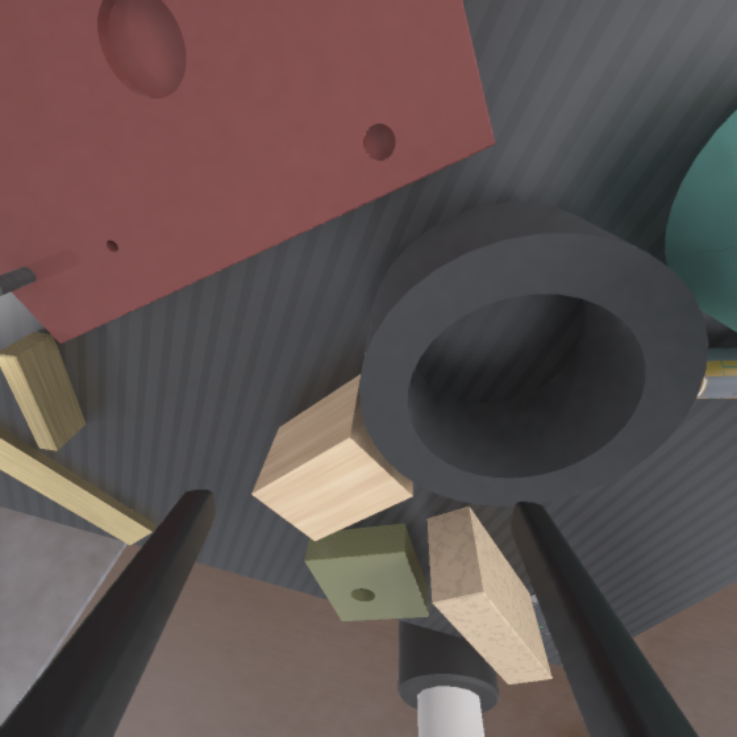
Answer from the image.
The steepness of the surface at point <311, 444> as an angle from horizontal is 90°.
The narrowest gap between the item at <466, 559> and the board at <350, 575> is 0.016 m.
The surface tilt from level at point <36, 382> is 89°.
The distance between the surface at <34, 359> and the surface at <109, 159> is 0.105 m.
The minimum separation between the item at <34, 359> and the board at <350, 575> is 0.152 m.
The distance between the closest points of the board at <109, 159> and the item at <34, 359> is 0.009 m.
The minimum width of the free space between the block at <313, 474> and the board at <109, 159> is 0.071 m.
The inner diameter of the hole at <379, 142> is 0.011 m.
